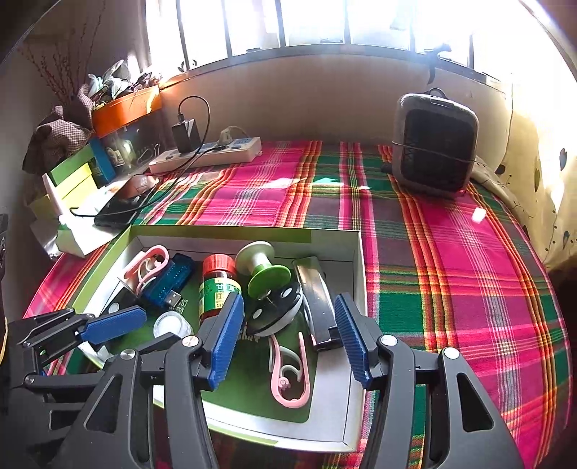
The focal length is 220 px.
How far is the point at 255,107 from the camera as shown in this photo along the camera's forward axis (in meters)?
0.451

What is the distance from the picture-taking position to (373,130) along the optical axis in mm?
403

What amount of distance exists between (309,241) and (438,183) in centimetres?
20.6

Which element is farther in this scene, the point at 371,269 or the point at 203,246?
the point at 203,246

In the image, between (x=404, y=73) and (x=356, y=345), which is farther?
(x=404, y=73)

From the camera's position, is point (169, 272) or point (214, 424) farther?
point (169, 272)

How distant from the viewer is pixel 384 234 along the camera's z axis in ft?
0.689

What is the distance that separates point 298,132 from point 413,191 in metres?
0.304

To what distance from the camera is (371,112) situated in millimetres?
381

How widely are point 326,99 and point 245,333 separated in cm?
45.7

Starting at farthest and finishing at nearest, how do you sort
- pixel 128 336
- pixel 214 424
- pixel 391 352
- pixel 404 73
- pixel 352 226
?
pixel 404 73 → pixel 352 226 → pixel 128 336 → pixel 214 424 → pixel 391 352

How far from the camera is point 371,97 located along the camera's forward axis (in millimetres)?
362

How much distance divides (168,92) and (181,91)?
5.5cm

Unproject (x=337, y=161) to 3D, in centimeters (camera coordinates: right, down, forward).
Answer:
(8.4, -13.6, 34.9)

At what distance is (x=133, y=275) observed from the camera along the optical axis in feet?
0.535

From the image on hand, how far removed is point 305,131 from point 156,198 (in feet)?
1.119

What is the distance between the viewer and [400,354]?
2.60 inches

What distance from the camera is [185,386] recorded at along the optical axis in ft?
0.174

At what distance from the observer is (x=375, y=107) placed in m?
0.372

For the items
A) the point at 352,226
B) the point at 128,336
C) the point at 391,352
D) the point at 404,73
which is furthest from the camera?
the point at 404,73

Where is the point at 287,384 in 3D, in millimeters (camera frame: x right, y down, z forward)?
(1, 81, 107)

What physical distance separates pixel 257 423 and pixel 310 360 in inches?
2.16

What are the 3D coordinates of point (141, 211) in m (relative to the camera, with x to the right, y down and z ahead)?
(-0.235, -0.050, 0.300)
